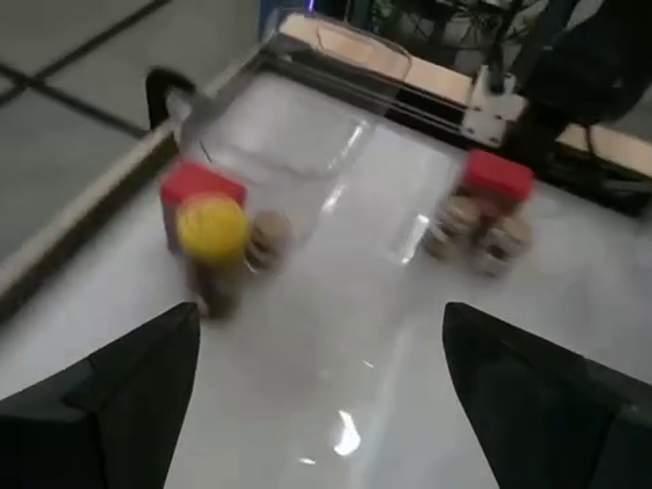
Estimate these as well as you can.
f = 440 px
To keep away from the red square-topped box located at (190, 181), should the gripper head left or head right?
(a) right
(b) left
(a)
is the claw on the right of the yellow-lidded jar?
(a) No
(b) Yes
(b)
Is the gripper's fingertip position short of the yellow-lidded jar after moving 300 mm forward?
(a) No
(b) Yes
(a)
